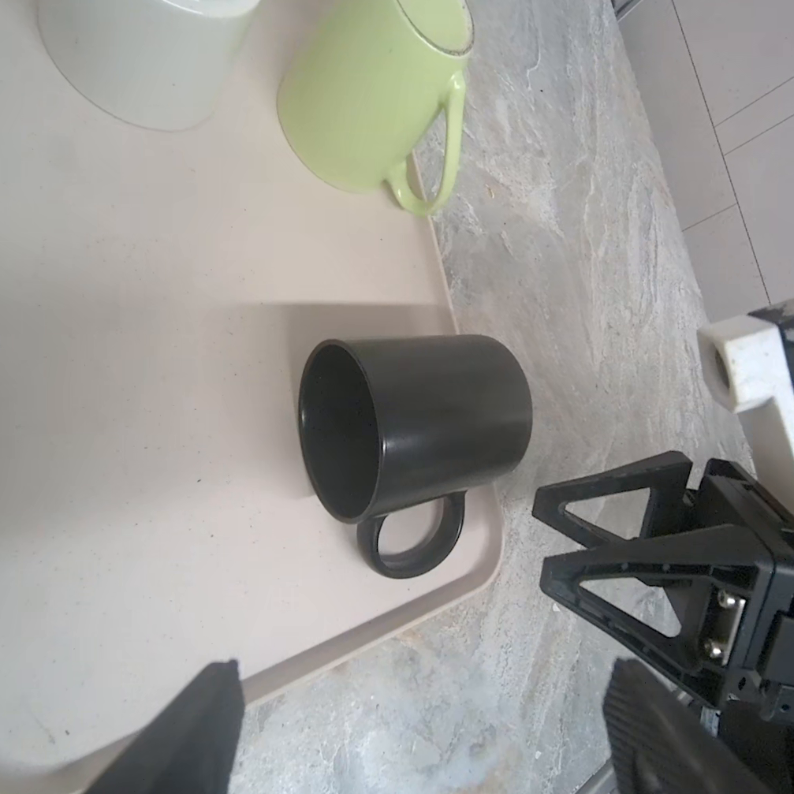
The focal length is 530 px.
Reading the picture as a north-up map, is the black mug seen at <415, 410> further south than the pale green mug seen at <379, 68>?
yes
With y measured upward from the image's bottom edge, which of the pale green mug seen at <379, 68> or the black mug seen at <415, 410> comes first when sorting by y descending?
the pale green mug
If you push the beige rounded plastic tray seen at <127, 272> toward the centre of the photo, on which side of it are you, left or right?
left
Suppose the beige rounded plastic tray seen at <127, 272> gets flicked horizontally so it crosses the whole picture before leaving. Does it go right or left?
right
